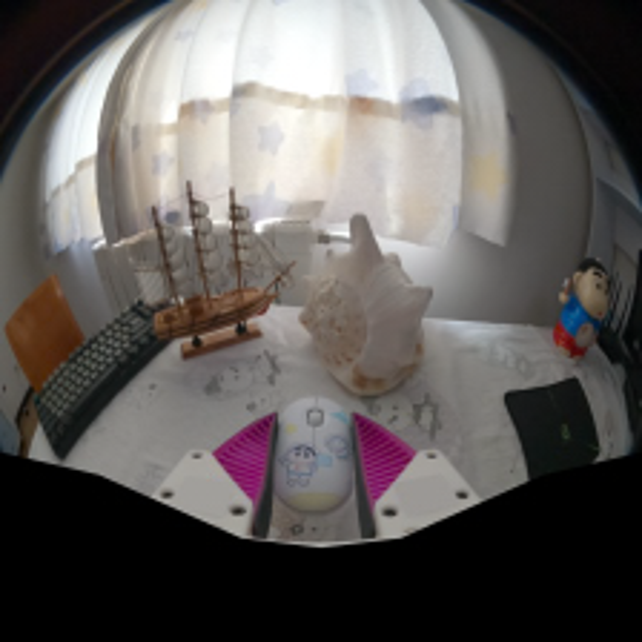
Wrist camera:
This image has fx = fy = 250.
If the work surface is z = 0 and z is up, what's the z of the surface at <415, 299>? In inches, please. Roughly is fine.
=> 5 inches.
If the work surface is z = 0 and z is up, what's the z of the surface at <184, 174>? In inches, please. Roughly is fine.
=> 10 inches.
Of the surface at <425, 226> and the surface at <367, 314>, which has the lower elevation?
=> The surface at <367, 314>.
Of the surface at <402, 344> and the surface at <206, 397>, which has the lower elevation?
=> The surface at <206, 397>.
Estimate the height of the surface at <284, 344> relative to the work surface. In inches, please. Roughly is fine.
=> 0 inches.
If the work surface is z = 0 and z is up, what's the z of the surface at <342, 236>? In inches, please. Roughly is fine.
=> 3 inches.
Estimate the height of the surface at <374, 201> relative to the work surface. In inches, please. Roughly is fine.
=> 7 inches.
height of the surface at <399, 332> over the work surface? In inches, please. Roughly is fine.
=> 3 inches.
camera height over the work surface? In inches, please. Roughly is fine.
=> 10 inches.
